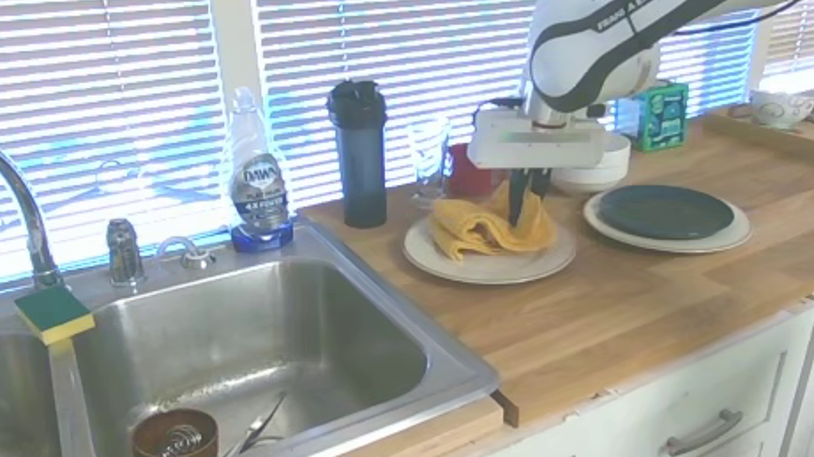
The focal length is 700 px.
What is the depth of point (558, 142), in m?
0.975
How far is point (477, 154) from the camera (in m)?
0.952
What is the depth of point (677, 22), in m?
0.693
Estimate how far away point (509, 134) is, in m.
0.952
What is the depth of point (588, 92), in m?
0.774
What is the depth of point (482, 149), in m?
0.949
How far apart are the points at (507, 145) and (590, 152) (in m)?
0.131
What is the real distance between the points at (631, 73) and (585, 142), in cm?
18.8
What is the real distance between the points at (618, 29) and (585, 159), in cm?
29.3
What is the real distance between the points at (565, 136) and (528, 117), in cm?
6.9
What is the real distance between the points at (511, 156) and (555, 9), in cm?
20.1
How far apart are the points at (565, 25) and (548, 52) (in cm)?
3.4
